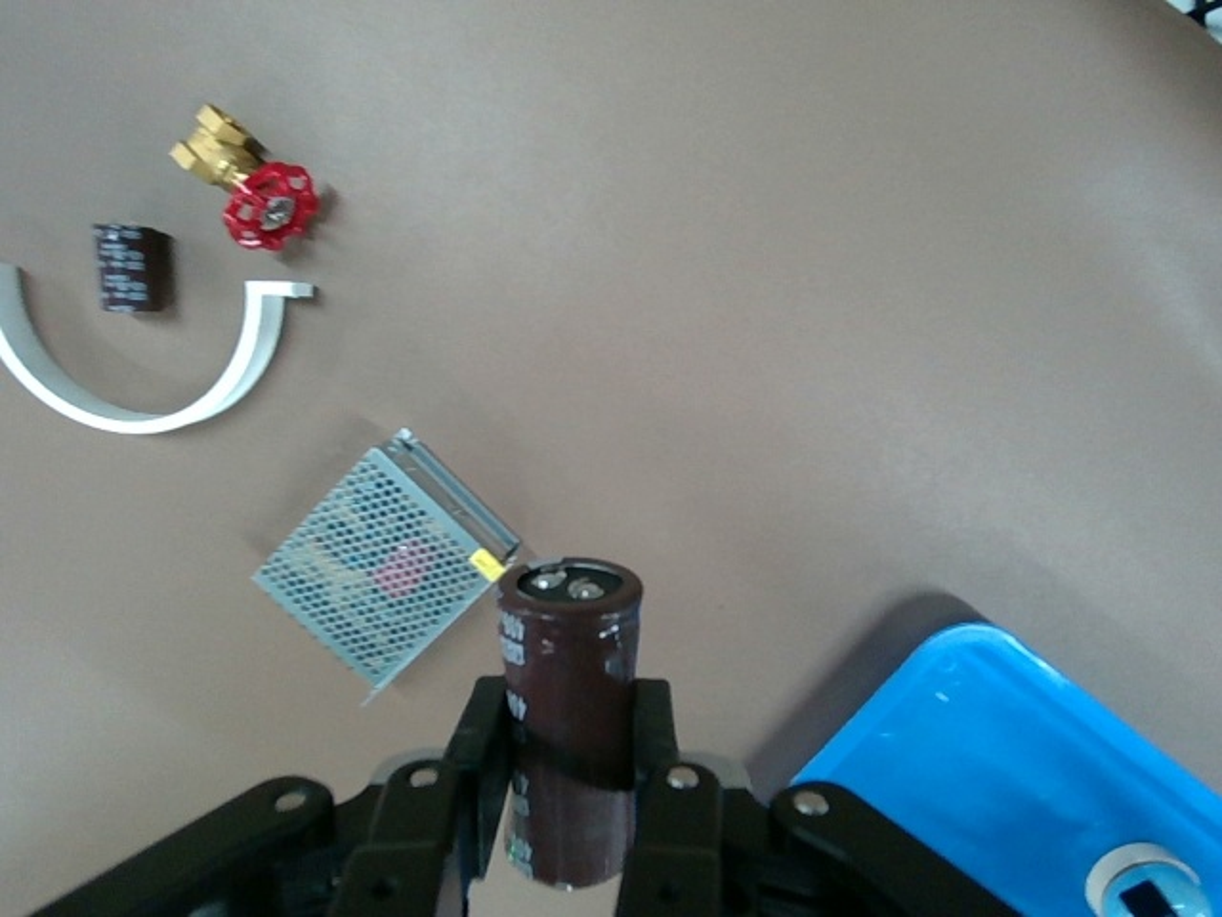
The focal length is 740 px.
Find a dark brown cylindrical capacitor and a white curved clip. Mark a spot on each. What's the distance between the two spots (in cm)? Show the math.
Dark brown cylindrical capacitor: pixel (569, 612), depth: about 13.7 cm
White curved clip: pixel (23, 352), depth: about 41.8 cm
Gap across the image: about 34.2 cm
Depth gap = 41.8 - 13.7 = 28.1 cm
Distance = sqrt(gap across the image^2 + depth gap^2) = sqrt(34.2^2 + 28.1^2) = 44.3 cm
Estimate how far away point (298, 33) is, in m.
0.39
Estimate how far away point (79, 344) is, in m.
0.43
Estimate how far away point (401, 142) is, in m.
0.40
